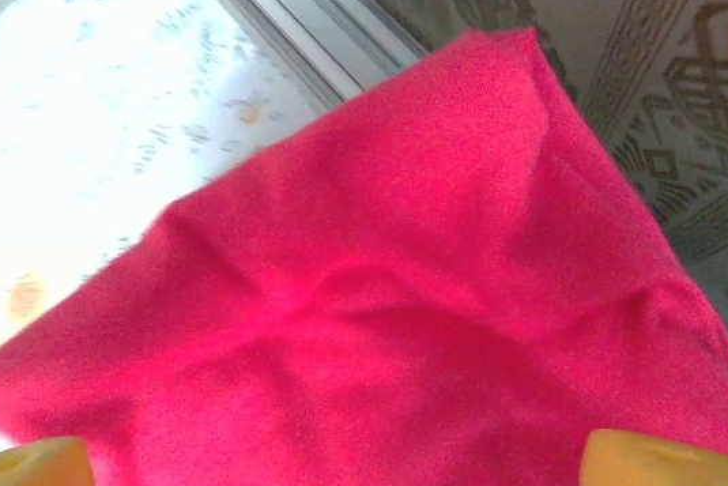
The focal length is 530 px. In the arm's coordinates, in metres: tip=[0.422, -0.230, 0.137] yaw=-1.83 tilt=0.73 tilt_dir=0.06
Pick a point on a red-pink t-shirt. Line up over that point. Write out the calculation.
Red-pink t-shirt: pixel (395, 339)
Where the gripper would land: (378, 439)
Gap right in the picture ≈ 0.005 m
Gap up in the picture ≈ 0.024 m
Picture right, in the arm's axes = (cos(yaw), sin(yaw)) = (cos(-1.83), sin(-1.83)) = (-0.256, -0.967)
Picture up, in the arm's axes = (-sin(yaw), cos(yaw)) = (0.967, -0.256)
Move = gap right × picture right + gap up × picture up = 0.005 × (-0.256, -0.967) + 0.024 × (0.967, -0.256) = (0.022, -0.011) m
New position = tip + move = (0.422, -0.230) + (0.022, -0.011) = (0.444, -0.241) m
Length of the move = √(0.022² + (-0.011)²) = 0.025 m
Lined up to begin with (within 0.02 m)? 0.025 ≥ 0.02, so no
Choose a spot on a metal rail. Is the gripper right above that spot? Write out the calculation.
Metal rail: pixel (286, 11)
Where the gripper would land: (378, 439)
Gap right in the picture ≈ -0.055 m
Gap up in the picture ≈ 0.196 m
Picture right, in the arm's axes = (cos(yaw), sin(yaw)) = (cos(-1.83), sin(-1.83)) = (-0.256, -0.967)
Picture up, in the arm's axes = (-sin(yaw), cos(yaw)) = (0.967, -0.256)
Move = gap right × picture right + gap up × picture up = -0.055 × (-0.256, -0.967) + 0.196 × (0.967, -0.256) = (0.204, 0.003) m
New position = tip + move = (0.422, -0.230) + (0.204, 0.003) = (0.626, -0.227) m
Length of the move = √(0.204² + 0.003²) = 0.204 m
Lined up (within 0.02 m)? 0.204 ≥ 0.02, so no
